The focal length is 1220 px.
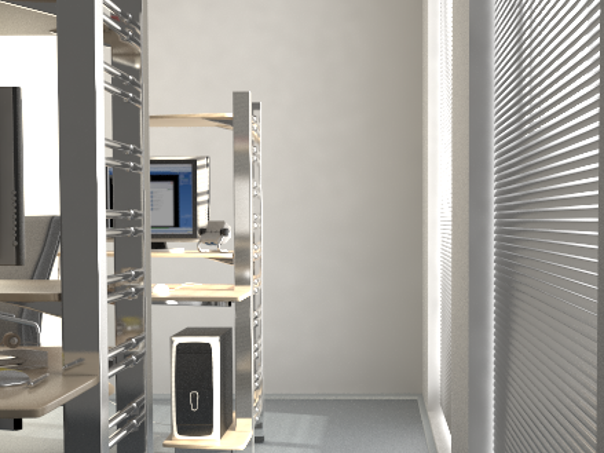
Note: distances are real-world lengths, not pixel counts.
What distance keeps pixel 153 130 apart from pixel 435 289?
1.97 m

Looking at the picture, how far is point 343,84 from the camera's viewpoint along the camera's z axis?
6989mm

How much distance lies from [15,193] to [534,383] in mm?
1151

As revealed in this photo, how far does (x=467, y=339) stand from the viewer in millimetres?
3423

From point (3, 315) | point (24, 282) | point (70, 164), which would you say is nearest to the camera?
point (70, 164)

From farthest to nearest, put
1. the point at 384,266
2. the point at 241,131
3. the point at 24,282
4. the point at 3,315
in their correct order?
the point at 384,266 → the point at 241,131 → the point at 3,315 → the point at 24,282

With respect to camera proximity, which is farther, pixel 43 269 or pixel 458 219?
pixel 43 269

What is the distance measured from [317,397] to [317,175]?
4.17 feet

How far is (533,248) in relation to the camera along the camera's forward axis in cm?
253

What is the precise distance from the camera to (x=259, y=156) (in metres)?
5.61

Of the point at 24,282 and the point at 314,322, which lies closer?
the point at 24,282

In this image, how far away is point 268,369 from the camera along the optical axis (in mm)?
7023

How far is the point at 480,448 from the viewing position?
3.37 meters

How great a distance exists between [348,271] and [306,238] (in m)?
0.31

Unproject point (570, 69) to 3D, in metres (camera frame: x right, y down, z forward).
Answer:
(0.44, -0.26, 2.02)

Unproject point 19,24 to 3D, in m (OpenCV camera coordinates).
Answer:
(-0.62, -0.44, 2.74)

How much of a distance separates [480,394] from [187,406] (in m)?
1.84

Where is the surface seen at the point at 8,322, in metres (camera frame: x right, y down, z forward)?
(-0.98, 0.32, 4.13)

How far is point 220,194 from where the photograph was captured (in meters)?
7.03

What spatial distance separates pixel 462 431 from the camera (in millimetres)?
3585

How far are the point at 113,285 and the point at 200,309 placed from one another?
13.9ft

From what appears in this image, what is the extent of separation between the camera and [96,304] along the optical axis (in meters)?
2.35

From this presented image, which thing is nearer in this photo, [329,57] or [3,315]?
[3,315]
